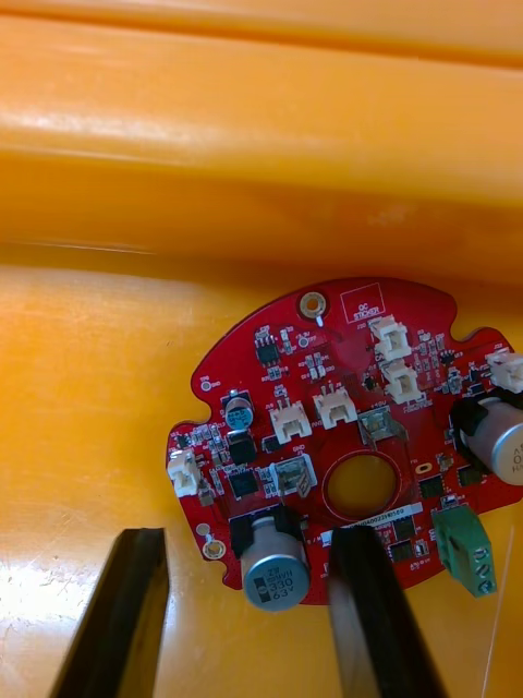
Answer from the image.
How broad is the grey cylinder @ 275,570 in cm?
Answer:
1.5
